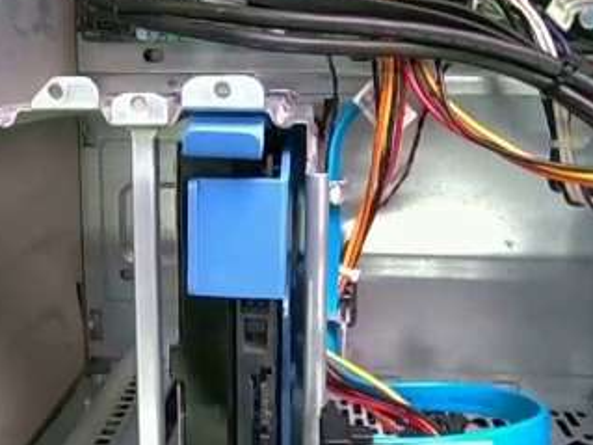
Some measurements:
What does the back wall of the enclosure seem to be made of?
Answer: Bare sheet metal
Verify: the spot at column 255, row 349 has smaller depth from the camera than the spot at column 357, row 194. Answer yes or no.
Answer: Yes.
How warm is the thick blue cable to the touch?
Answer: A photo can't show temperature, so I can't tell how warm the cable is.
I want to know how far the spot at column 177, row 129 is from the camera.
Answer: 164 millimetres.
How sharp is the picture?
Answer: The picture is rather soft and grainy, with fine details slightly blurred.
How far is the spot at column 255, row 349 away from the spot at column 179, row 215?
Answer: 35 millimetres.
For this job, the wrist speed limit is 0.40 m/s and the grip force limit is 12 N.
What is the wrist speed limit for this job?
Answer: The wrist speed limit is 0.40 m/s.
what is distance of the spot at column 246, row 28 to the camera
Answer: 216 millimetres.
